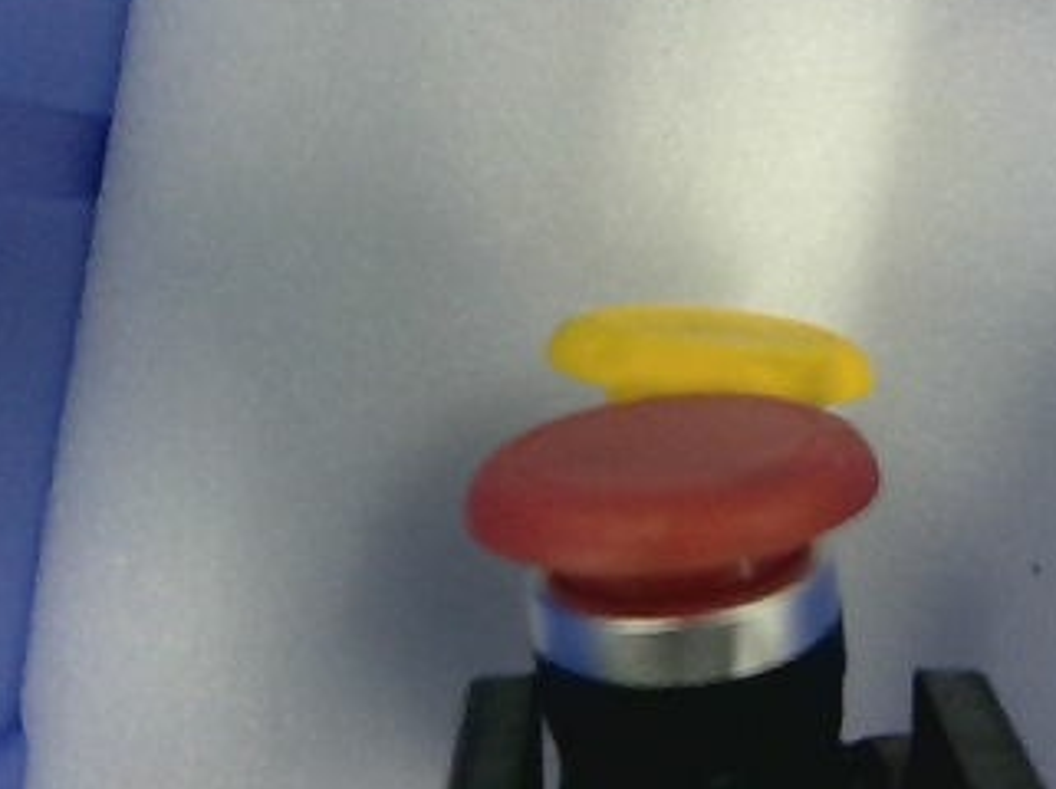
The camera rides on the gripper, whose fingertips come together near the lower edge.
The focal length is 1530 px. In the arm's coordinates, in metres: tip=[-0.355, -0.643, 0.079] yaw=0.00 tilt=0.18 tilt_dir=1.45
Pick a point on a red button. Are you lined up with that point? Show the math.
Red button: pixel (659, 507)
Going straight down, the gripper lands at: (724, 764)
Error right in the image ≈ -0.006 m
Error up in the image ≈ 0.028 m
Image right, in the arm's axes = (cos(yaw), sin(yaw)) = (cos(0.00), sin(0.00)) = (1.000, 0.000)
Image up, in the arm's axes = (-sin(yaw), cos(yaw)) = (0.000, 1.000)
Move = error right × image right + error up × image up = -0.006 × (1.000, 0.000) + 0.028 × (0.000, 1.000) = (-0.006, 0.028) m
New position = tip + move = (-0.355, -0.643) + (-0.006, 0.028) = (-0.361, -0.615) m
Length of the move = √((-0.006)² + 0.028²) = 0.029 m
Lined up (within 0.02 m)? 0.029 ≥ 0.02, so no
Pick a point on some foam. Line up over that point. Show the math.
Foam: pixel (485, 67)
Going straight down, the gripper lands at: (724, 764)
Error right in the image ≈ -0.026 m
Error up in the image ≈ 0.081 m
Image right, in the arm's axes = (cos(yaw), sin(yaw)) = (cos(0.00), sin(0.00)) = (1.000, 0.000)
Image up, in the arm's axes = (-sin(yaw), cos(yaw)) = (0.000, 1.000)
Move = error right × image right + error up × image up = -0.026 × (1.000, 0.000) + 0.081 × (0.000, 1.000) = (-0.026, 0.081) m
New position = tip + move = (-0.355, -0.643) + (-0.026, 0.081) = (-0.381, -0.562) m
Length of the move = √((-0.026)² + 0.081²) = 0.085 m
Lined up to begin with (within 0.02 m)? 0.085 ≥ 0.02, so no
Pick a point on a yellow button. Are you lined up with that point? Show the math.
Yellow button: pixel (646, 353)
Going straight down, the gripper lands at: (724, 764)
Error right in the image ≈ -0.006 m
Error up in the image ≈ 0.043 m
Image right, in the arm's axes = (cos(yaw), sin(yaw)) = (cos(0.00), sin(0.00)) = (1.000, 0.000)
Image up, in the arm's axes = (-sin(yaw), cos(yaw)) = (0.000, 1.000)
Move = error right × image right + error up × image up = -0.006 × (1.000, 0.000) + 0.043 × (0.000, 1.000) = (-0.006, 0.043) m
New position = tip + move = (-0.355, -0.643) + (-0.006, 0.043) = (-0.361, -0.600) m
Length of the move = √((-0.006)² + 0.043²) = 0.043 m
Lined up (within 0.02 m)? 0.043 ≥ 0.02, so no
